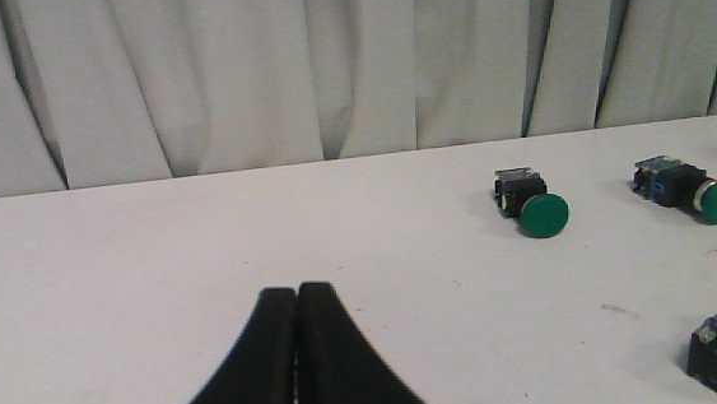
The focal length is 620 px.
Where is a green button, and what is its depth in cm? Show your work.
Pixel: (545, 212)
Endpoints: (520, 216), (568, 216)
Size in the image = 568 - 520 = 48 px
True size ≈ 3.7 cm
Distance = focal length × true size / size in the image = 620 × 3.7 / 48 = 47.8 cm
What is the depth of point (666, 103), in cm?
68.3
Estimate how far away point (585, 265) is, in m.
0.472
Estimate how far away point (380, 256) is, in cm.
50.7
